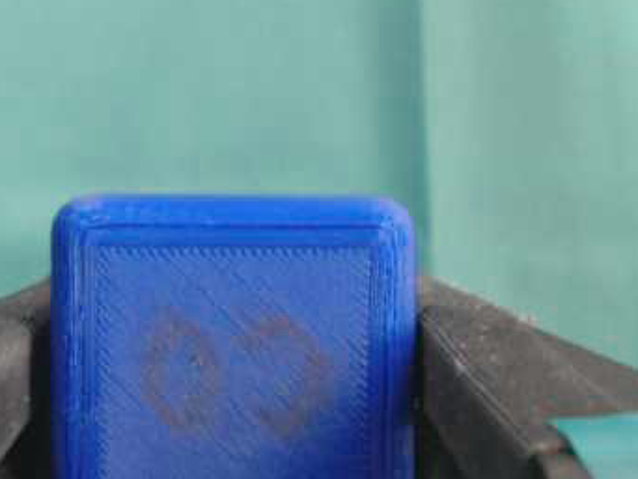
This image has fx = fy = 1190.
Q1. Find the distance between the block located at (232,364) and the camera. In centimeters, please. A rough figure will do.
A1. 14 centimeters.

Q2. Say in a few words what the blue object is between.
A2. the two dark gripper fingers

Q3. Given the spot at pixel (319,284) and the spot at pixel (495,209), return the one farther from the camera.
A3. The spot at pixel (495,209).

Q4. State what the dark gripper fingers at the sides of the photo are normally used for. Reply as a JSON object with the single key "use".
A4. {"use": "grasping and holding objects"}

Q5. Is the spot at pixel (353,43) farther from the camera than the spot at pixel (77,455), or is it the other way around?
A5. The spot at pixel (353,43).

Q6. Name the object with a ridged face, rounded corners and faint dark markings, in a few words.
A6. a blue plastic block

